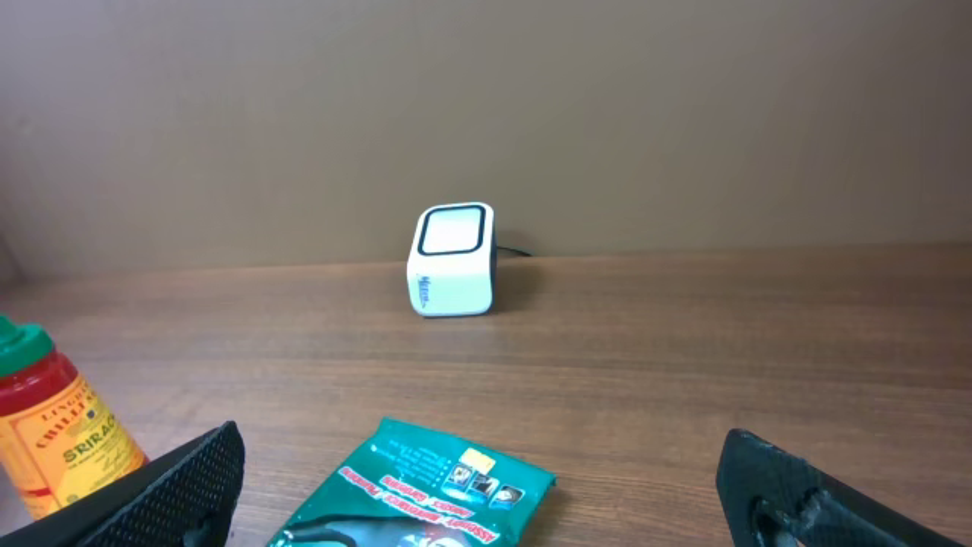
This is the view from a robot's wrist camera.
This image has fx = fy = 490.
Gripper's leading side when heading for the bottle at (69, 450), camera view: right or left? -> Left
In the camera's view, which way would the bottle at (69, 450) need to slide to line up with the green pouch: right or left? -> Right
